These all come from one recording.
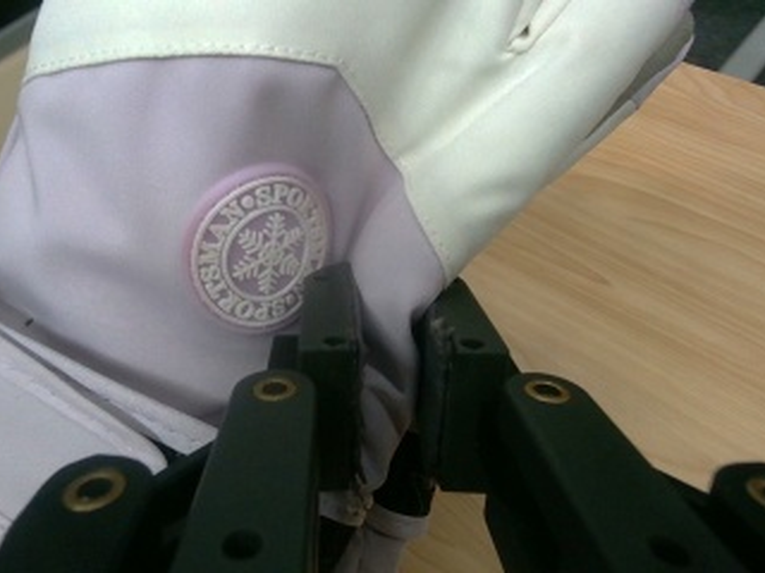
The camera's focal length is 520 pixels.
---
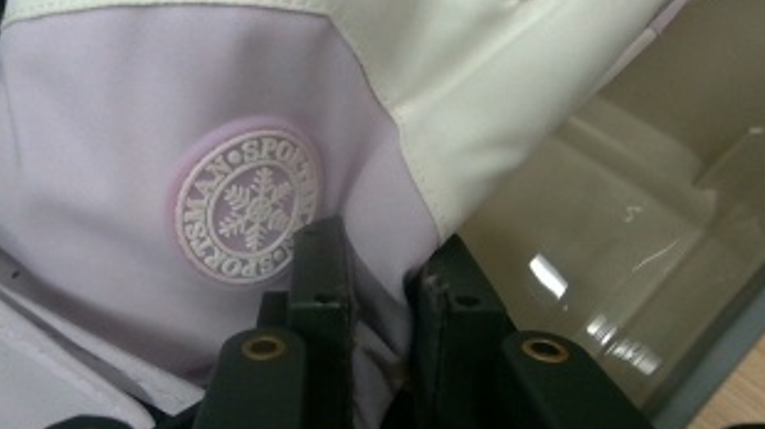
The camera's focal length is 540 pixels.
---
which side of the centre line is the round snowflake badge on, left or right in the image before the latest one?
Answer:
left
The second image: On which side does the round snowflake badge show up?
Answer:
left
